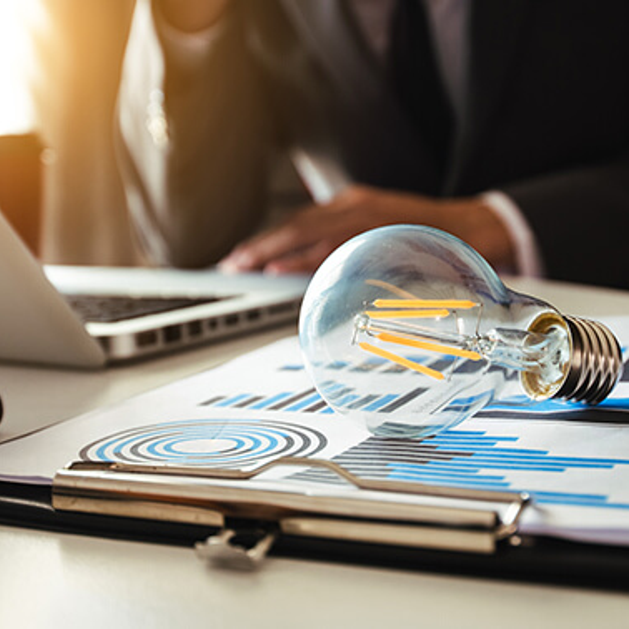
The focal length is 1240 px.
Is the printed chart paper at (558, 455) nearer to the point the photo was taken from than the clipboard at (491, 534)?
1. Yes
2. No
2
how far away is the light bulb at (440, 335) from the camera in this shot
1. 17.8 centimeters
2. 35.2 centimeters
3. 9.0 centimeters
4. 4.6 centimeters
2
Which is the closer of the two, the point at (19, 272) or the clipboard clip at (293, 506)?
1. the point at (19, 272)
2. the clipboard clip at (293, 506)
2
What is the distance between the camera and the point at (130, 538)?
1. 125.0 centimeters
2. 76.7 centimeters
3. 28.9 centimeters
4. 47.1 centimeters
3
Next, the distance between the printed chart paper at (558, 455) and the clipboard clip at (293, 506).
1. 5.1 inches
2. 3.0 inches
2
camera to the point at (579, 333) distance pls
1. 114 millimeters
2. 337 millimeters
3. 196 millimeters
2
